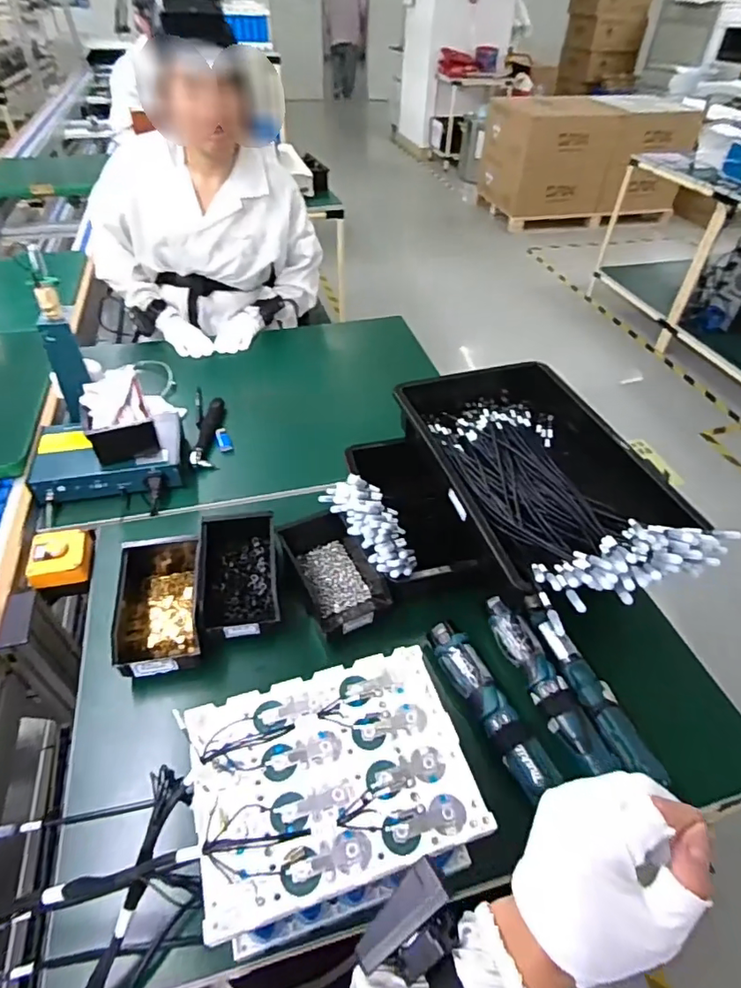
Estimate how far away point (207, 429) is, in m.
1.008
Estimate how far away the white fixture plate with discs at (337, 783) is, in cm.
46.3
